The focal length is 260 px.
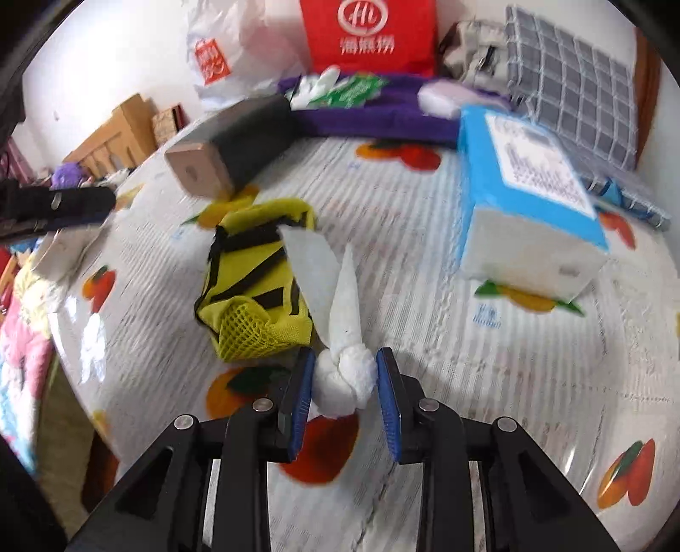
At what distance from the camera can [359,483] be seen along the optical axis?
9.6 centimetres

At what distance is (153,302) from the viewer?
0.532ft

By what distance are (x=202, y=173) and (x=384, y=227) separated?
0.550 ft

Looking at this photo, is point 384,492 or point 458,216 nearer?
point 384,492

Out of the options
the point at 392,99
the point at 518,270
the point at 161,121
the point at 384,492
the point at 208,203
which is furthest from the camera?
the point at 161,121

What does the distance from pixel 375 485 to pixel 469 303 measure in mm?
108

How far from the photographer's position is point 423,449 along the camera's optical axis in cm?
6.1

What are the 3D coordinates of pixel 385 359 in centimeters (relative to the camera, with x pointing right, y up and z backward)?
(1.7, -3.0, -10.8)

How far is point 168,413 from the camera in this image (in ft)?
0.383

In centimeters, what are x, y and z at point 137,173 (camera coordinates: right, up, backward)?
(-37.7, 20.8, -32.7)

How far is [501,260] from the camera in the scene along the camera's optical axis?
0.409 ft

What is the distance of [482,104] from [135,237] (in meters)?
0.405

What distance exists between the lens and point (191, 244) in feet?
0.622

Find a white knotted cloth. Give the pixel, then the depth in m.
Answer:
(347, 380), 0.109 m

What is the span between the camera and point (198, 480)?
49mm

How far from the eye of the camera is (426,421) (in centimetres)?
6.8

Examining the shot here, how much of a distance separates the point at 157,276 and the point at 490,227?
23.5 centimetres

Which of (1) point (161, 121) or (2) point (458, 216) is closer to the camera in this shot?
(2) point (458, 216)
